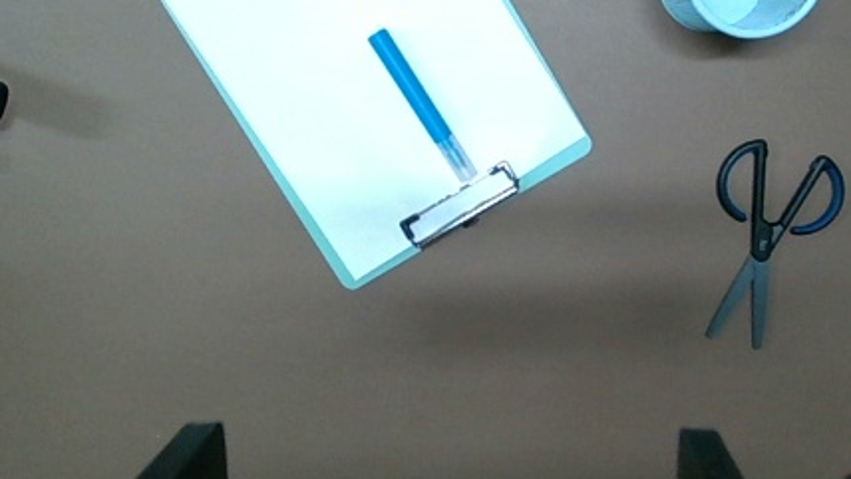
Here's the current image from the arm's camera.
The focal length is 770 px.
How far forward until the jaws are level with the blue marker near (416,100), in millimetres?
Counting only the direction the gripper points, the blue marker near (416,100) is ahead of the jaw tips by 411 mm.

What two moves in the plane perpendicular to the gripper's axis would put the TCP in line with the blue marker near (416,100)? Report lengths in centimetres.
The in-plane displacement from the gripper axis to the blue marker near (416,100) amounts to 5.4 cm to the left and 6.3 cm up.

